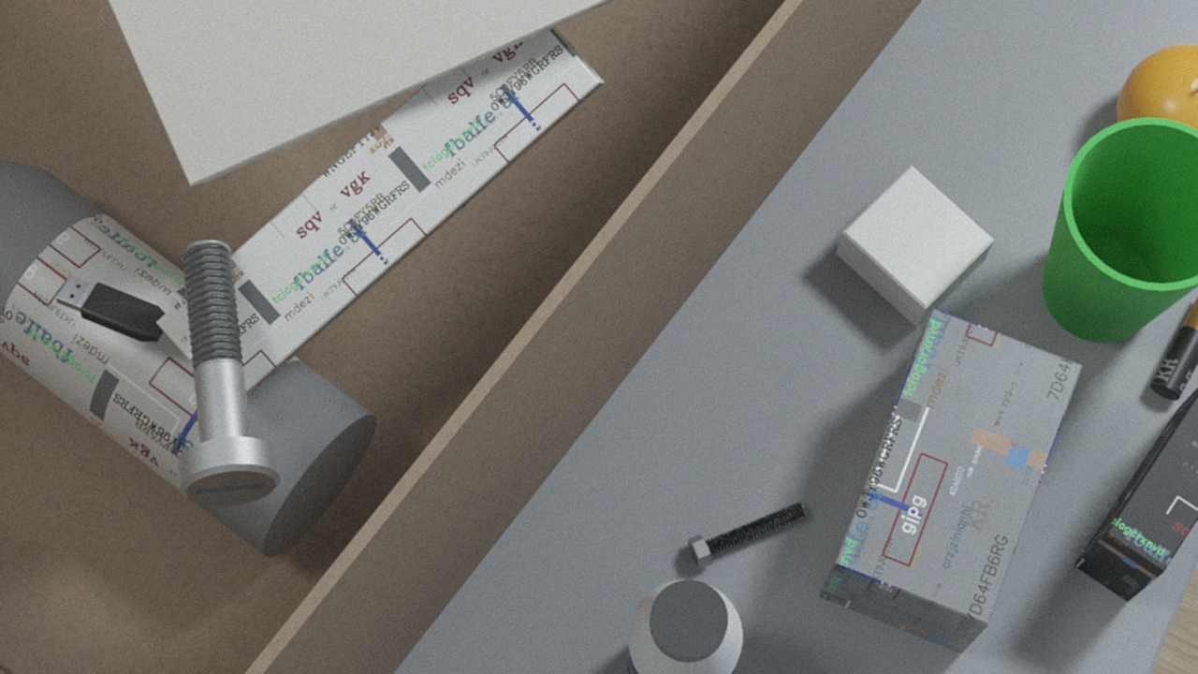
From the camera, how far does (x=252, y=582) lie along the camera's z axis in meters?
1.030

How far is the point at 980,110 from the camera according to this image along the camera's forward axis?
1096 mm

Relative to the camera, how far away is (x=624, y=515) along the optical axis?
1.041 meters

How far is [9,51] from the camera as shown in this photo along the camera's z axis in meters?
1.103

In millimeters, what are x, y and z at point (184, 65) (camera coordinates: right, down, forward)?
(-163, -107, 921)

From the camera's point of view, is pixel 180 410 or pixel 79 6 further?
pixel 79 6

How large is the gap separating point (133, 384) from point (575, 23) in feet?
0.916

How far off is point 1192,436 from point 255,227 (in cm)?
42.9

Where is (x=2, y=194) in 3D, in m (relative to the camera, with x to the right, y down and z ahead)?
(-0.257, -0.061, 1.004)

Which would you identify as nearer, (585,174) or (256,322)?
(256,322)

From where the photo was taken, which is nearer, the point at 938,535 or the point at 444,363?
the point at 938,535

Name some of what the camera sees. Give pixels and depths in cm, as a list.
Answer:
- cup (1126, 229): 106.2 cm
- plug (112, 309): 95.6 cm

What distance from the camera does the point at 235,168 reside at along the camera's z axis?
3.068ft

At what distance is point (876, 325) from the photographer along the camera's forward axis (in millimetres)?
1066

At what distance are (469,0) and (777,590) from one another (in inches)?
11.97

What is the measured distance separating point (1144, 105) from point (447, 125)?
1.077 ft

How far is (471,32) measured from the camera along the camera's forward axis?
0.901 metres

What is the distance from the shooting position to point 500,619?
1.028 m
